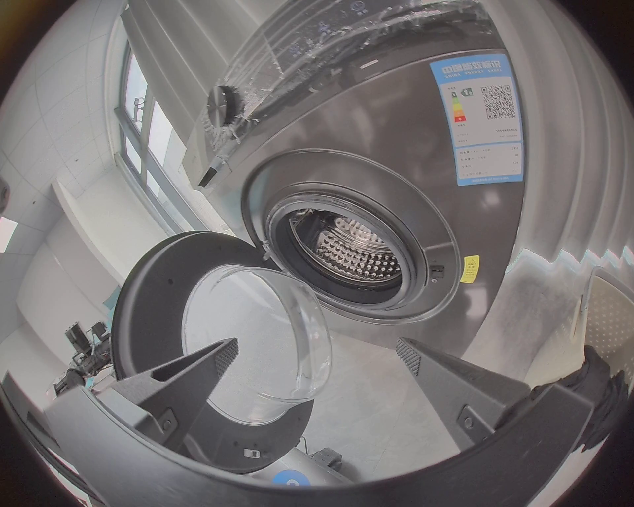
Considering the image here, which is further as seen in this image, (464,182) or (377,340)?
(377,340)

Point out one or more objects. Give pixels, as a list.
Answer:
- basket wall [611, 317]
- drum [350, 247]

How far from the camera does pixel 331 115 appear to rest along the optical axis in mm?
139

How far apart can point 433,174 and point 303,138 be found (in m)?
0.140

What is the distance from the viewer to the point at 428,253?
20.0 centimetres

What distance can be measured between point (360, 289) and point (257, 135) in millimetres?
420

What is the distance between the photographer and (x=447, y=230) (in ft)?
0.544

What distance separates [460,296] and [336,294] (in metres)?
0.308

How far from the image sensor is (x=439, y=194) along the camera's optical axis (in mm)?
145

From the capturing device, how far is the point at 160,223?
285.9 cm

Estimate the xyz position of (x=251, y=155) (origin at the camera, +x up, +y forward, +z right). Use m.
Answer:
(0.142, 0.219, -0.095)

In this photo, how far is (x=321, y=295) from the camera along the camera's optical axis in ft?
1.538

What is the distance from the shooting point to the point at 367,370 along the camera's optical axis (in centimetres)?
55.1

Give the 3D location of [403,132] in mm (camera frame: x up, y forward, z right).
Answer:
(106, 122, 75)

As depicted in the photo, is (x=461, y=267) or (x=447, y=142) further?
(x=461, y=267)

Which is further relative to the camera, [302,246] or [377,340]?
[377,340]

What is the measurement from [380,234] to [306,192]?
117 millimetres

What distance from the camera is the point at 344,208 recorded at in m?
0.220
